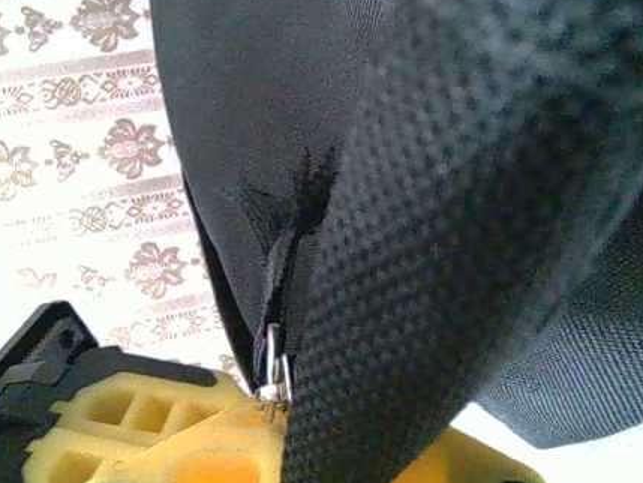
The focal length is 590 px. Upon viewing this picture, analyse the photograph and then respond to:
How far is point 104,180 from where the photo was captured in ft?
2.095

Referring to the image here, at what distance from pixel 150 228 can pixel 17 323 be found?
17.7 centimetres

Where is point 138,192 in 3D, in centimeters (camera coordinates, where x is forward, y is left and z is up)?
(65.1, 20.6, 5.5)

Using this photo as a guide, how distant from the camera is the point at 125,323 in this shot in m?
0.672

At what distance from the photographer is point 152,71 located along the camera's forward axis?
2.071 ft

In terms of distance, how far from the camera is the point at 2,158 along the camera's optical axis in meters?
0.605

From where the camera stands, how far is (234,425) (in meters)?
0.079

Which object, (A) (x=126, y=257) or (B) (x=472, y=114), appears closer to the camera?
(B) (x=472, y=114)

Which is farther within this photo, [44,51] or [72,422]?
[44,51]

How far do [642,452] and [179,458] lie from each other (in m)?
0.173

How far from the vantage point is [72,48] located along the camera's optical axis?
0.605m

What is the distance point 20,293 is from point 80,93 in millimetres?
228

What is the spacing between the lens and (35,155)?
0.614m

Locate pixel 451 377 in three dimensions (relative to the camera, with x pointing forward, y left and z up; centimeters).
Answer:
(5.2, -1.1, -1.2)

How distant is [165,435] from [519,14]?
12.9cm

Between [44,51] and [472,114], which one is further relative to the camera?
[44,51]

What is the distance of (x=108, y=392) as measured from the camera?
14.8 cm

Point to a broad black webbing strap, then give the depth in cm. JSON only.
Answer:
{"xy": [417, 285], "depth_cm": 4.9}
